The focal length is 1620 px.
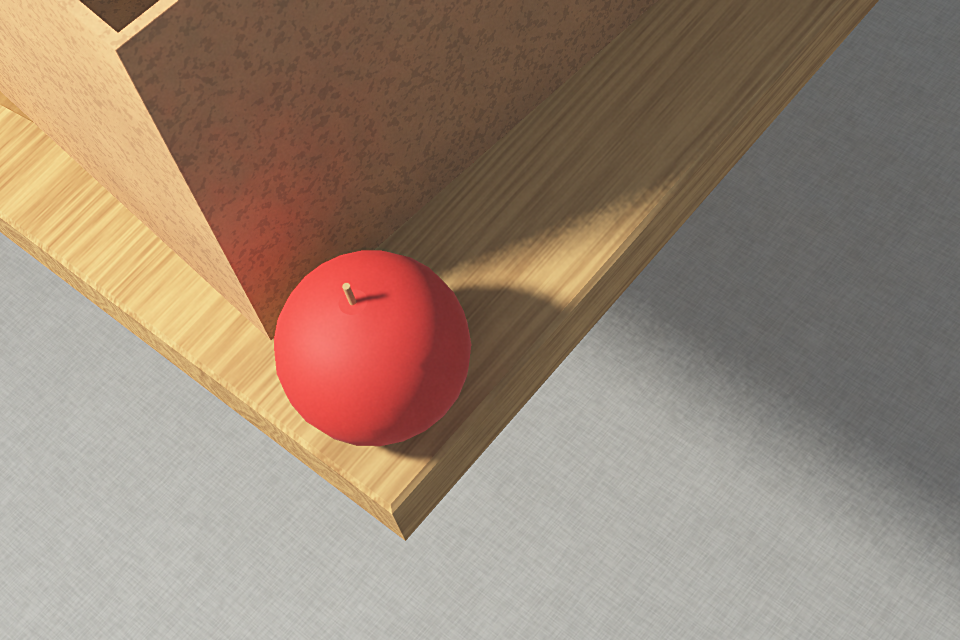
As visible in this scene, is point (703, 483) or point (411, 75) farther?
point (703, 483)

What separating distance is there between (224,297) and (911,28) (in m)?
1.00

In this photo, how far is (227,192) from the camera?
0.54 metres

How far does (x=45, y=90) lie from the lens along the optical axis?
1.975ft

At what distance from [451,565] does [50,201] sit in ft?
2.18

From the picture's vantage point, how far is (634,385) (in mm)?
1315

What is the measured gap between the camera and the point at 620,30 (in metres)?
0.66

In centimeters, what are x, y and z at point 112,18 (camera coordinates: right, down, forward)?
(-15.9, -13.1, 70.0)

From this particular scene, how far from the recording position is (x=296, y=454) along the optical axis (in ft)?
1.99

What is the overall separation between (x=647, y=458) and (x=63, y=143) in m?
0.71

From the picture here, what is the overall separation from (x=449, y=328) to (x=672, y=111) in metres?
0.15

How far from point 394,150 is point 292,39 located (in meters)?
0.09

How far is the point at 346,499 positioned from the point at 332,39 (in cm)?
81.1

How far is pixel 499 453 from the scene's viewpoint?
51.28 inches

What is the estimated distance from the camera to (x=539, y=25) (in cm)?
61.1

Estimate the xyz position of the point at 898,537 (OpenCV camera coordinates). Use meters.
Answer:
(0.315, 0.164, 1.216)

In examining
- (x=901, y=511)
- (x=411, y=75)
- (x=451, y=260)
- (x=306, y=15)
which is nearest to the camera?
(x=306, y=15)

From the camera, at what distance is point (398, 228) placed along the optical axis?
24.61 inches

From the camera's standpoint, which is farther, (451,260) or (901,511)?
(901,511)

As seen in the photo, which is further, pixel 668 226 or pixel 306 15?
pixel 668 226

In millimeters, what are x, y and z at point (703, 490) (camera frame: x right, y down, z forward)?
(174, 133, 1260)

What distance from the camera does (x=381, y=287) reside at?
1.767 ft

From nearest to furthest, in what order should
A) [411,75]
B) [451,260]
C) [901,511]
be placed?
[411,75] → [451,260] → [901,511]
